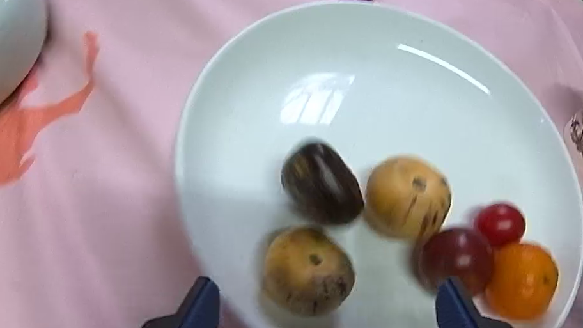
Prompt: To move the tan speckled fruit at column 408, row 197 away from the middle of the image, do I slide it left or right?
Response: Right

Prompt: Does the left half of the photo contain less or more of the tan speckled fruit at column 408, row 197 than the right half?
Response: Less

